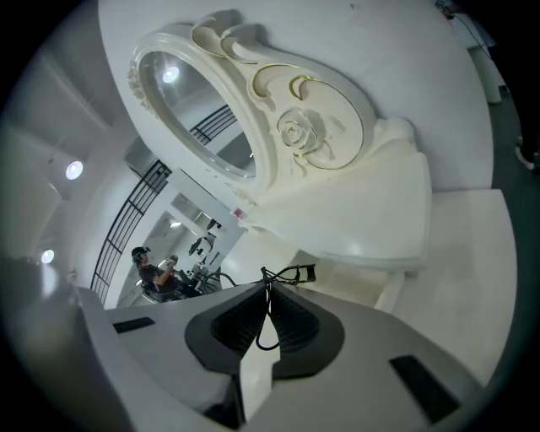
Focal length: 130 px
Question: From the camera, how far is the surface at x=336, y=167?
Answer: Somewhere near 178 mm.

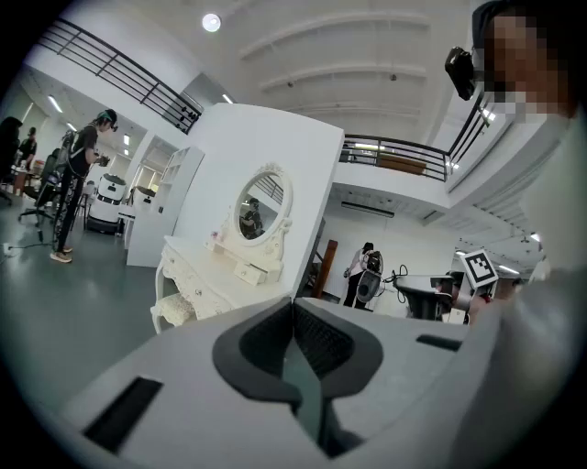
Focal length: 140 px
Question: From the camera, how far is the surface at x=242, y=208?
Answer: Somewhere near 1207 mm.

